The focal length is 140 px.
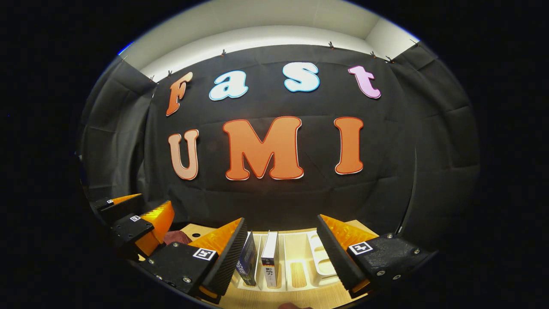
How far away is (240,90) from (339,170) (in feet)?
1.95

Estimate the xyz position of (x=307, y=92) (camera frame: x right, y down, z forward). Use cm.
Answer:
(15.2, -37.0, 51.8)

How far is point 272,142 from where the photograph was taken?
54.0cm

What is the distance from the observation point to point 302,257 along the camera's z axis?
394mm

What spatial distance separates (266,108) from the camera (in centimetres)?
53.2

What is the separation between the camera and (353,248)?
0.06 m

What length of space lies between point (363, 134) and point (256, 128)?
0.49 m

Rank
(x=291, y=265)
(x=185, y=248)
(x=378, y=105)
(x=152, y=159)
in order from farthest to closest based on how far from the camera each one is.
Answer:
1. (x=152, y=159)
2. (x=378, y=105)
3. (x=291, y=265)
4. (x=185, y=248)

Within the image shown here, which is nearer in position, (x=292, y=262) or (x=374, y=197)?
(x=292, y=262)

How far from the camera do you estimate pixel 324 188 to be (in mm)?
586

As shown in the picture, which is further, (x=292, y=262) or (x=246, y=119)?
(x=246, y=119)

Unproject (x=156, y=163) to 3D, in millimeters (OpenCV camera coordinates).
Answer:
(-699, -30, 641)

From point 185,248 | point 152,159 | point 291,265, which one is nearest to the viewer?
point 185,248

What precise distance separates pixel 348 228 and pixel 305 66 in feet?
2.46

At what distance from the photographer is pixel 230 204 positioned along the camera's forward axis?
0.62 meters

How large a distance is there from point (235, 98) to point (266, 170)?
383 millimetres

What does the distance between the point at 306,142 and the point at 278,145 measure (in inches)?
4.46

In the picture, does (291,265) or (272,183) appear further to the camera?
(272,183)

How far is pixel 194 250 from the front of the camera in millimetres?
64

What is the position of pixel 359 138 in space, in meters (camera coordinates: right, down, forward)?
(0.396, -0.153, 0.543)

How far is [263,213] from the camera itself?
2.036ft

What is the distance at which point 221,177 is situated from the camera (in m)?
0.59

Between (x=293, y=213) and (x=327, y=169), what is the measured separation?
0.890 ft
